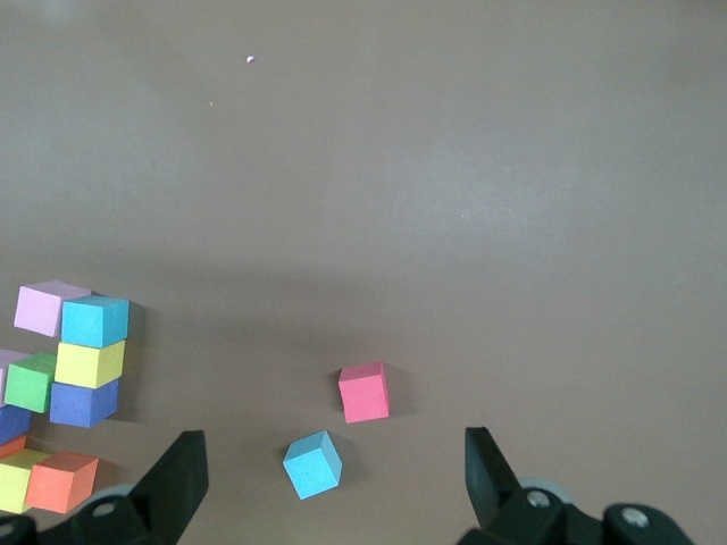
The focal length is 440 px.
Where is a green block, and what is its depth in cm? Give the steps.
Position in the image: (31, 375)
Edges: (25, 408), (34, 354)
Size in the image = sqrt((34 - 25)^2 + (408 - 354)^2) = 55 px
Physical size ≈ 8.1 cm
Depth = focal length * physical size / size in the image = 440 * 8.1 / 55 = 64.8 cm
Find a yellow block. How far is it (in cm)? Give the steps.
Position in the image: (84, 366)
Edges: (89, 347), (90, 387)
Size in the image = sqrt((90 - 89)^2 + (387 - 347)^2) = 40 px
Physical size ≈ 5.6 cm
Depth = focal length * physical size / size in the image = 440 * 5.6 / 40 = 61.6 cm
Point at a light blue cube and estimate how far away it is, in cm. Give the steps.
Position in the image: (311, 462)
Edges: (301, 439), (325, 491)
Size in the image = sqrt((325 - 301)^2 + (491 - 439)^2) = 57 px
Physical size ≈ 8.1 cm
Depth = focal length * physical size / size in the image = 440 * 8.1 / 57 = 62.5 cm
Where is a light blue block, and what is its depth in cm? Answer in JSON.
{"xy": [94, 320], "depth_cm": 59.9}
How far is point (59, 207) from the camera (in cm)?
65.3
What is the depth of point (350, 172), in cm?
61.8
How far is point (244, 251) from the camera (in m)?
0.640
